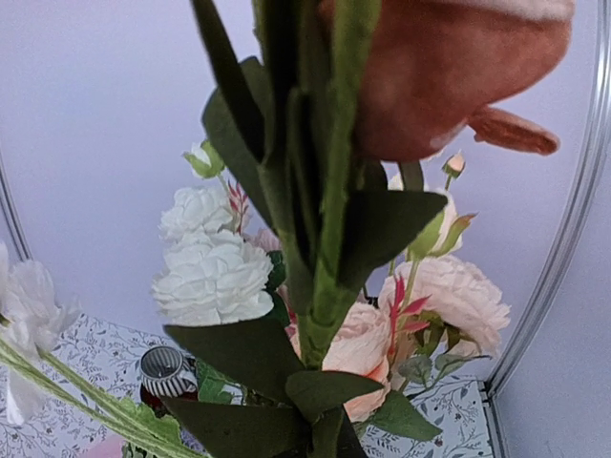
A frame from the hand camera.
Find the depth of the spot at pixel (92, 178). 52 centimetres
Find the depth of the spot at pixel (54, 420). 44 centimetres
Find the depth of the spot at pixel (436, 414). 52 centimetres
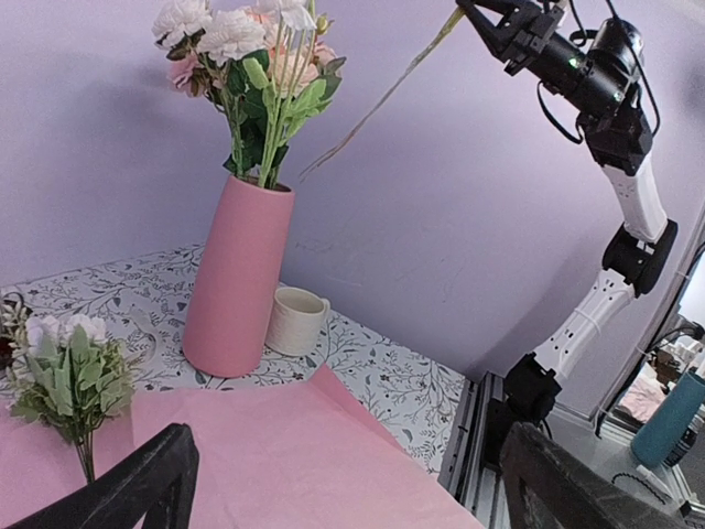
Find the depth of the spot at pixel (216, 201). 89 centimetres
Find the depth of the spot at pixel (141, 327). 52 centimetres
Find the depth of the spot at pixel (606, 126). 32 centimetres
